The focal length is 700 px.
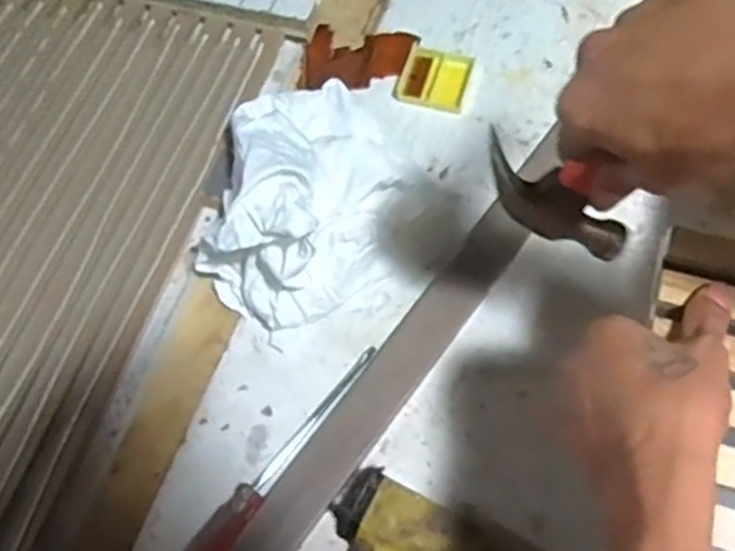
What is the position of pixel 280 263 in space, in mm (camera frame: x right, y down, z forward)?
(-66, -9, 539)

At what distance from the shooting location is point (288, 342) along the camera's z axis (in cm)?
58.4

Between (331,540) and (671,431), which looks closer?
(671,431)

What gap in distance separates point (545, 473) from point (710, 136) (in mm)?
334

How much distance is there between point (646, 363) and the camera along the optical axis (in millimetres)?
327

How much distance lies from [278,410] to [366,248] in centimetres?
14.7

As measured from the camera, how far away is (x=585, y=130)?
0.962 feet

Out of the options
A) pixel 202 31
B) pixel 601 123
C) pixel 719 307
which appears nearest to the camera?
pixel 601 123

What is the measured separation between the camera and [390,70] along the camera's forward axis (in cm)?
69.9

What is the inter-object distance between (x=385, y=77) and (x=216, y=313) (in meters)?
0.285

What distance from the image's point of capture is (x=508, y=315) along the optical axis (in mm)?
570

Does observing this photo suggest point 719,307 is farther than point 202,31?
No

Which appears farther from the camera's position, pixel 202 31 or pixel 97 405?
pixel 202 31

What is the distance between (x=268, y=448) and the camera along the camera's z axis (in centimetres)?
55.1

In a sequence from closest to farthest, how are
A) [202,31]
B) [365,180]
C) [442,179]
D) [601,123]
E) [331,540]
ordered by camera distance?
[601,123] → [331,540] → [365,180] → [442,179] → [202,31]

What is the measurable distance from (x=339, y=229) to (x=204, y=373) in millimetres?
165

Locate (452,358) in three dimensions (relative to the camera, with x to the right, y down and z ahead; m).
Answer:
(0.069, 0.067, 0.565)

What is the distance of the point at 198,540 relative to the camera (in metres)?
0.513

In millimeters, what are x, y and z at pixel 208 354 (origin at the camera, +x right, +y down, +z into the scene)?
(-131, 66, 590)

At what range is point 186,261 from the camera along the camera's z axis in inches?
24.03

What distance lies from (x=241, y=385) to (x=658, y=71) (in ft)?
1.357

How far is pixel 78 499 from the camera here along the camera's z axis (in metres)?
0.531

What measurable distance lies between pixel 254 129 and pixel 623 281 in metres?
0.322
